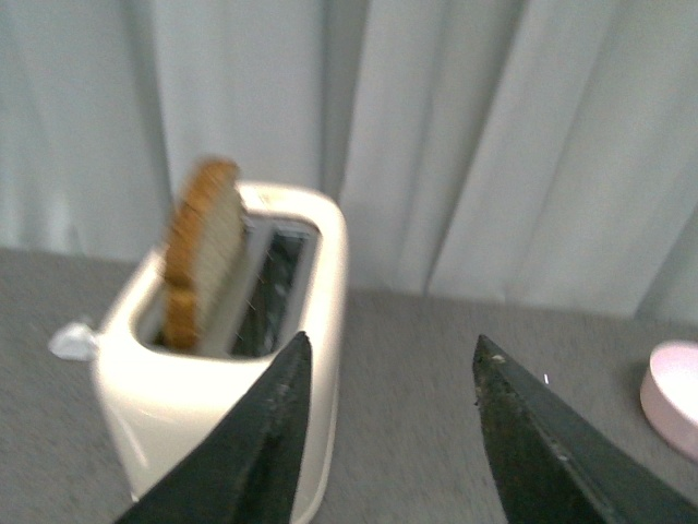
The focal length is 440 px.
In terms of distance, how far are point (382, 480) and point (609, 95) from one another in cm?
38.9

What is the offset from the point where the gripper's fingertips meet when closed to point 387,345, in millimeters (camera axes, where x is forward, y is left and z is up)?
(331, -29, -58)

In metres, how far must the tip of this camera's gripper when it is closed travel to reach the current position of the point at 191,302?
0.142

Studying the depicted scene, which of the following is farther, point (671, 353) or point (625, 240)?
point (625, 240)

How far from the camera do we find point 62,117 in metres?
0.449

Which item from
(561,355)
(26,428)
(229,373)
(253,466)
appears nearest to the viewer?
(253,466)

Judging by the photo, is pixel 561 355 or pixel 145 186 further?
pixel 145 186

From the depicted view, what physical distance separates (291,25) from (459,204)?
0.237m

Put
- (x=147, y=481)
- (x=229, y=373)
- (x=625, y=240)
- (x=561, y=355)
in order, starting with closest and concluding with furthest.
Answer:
(x=229, y=373), (x=147, y=481), (x=561, y=355), (x=625, y=240)

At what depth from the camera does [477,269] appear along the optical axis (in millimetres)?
518

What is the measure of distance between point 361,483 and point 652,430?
10.71 inches

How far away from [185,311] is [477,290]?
378 millimetres

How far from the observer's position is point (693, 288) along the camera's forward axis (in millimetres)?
523

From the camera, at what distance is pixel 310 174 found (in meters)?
0.465

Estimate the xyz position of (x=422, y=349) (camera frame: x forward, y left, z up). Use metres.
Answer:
(0.434, -0.074, -0.081)

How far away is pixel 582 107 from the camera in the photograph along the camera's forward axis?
40.5cm

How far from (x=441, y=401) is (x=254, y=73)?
1.136 ft

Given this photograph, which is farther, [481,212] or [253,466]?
[481,212]

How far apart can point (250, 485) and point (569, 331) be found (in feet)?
1.600

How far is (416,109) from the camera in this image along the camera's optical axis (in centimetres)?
41.4

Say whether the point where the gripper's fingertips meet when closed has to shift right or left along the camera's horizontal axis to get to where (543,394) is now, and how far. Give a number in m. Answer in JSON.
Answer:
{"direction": "right", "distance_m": 0.025}

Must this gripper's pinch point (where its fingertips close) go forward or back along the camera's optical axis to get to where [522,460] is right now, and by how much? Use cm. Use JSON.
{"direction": "back", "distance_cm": 2.5}

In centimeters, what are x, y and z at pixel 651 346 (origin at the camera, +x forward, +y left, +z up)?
(46.6, -32.8, -8.5)

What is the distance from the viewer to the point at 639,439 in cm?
37.9

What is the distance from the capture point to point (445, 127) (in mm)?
430

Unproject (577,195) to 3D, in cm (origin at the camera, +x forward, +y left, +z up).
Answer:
(45.6, -24.1, 7.6)

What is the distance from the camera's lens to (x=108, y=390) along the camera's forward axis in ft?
0.680
